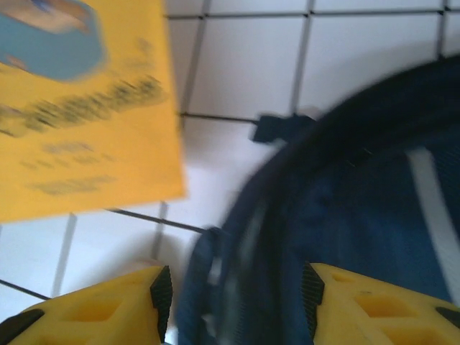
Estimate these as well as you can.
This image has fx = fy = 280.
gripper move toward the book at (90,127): left by 8.6 cm; up by 2.3 cm; forward by 9.6 cm
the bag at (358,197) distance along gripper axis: 10.5 cm
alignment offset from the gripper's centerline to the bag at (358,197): right by 8.9 cm; down by 3.1 cm
